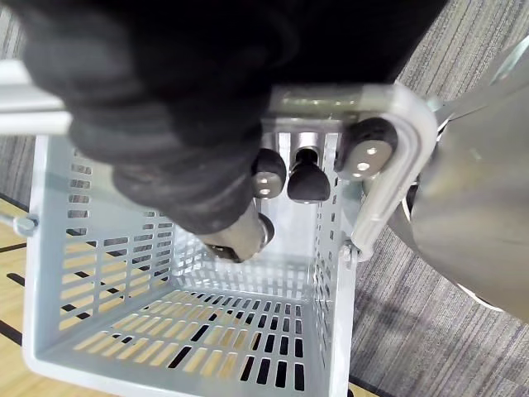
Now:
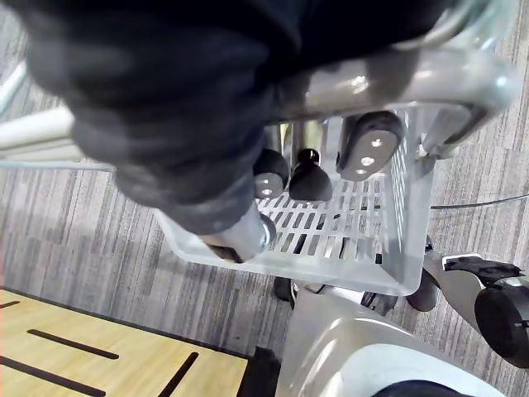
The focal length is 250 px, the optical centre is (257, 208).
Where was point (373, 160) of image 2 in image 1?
on the gripper
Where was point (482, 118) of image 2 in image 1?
on the gripper
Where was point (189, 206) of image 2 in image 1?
on the gripper
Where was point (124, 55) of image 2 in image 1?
on the gripper
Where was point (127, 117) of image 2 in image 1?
on the gripper
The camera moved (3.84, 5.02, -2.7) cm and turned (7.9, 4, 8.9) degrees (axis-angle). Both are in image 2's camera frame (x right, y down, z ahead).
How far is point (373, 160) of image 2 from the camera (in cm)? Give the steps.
Match in image 1: it moves with the camera, so can't triangulate
Depth ≈ 9.1 cm
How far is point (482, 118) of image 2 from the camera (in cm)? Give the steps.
Match in image 1: it moves with the camera, so can't triangulate
Depth ≈ 6.2 cm
